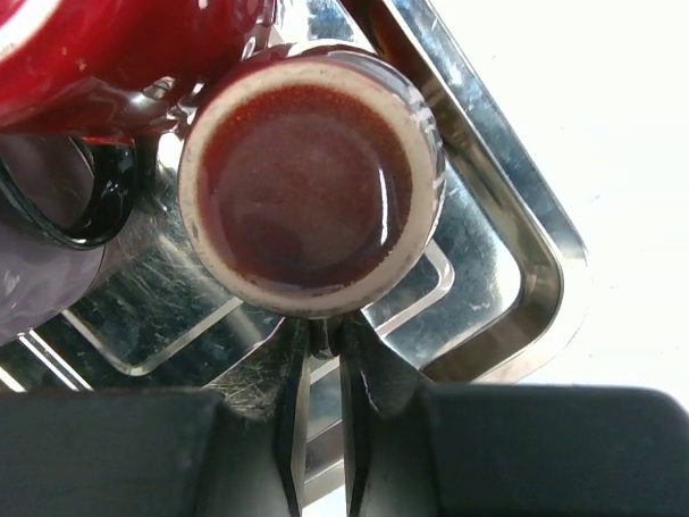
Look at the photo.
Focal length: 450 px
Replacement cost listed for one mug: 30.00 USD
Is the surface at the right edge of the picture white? Yes, the surface there is white.
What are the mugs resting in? The mugs are resting in a shiny metal tray.
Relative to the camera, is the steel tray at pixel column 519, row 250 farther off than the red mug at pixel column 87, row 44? Yes.
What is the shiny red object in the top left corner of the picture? It looks like a glossy red mug.
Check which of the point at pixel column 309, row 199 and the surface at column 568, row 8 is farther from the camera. surface at column 568, row 8
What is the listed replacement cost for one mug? The listed replacement cost for one mug is 30.00 USD.
